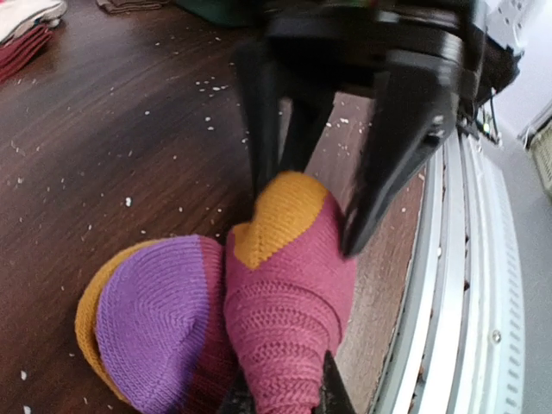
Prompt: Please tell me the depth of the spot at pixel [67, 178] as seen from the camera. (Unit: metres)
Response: I'd estimate 0.125 m.

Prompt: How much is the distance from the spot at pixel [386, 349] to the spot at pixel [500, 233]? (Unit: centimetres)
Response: approx 19.9 cm

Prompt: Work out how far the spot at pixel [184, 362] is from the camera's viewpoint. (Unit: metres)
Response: I'd say 0.081 m.

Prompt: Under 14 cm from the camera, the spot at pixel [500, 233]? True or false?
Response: false

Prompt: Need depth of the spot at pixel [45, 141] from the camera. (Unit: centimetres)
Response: 13.0 cm from the camera.

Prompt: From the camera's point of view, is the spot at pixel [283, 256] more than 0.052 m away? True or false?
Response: true

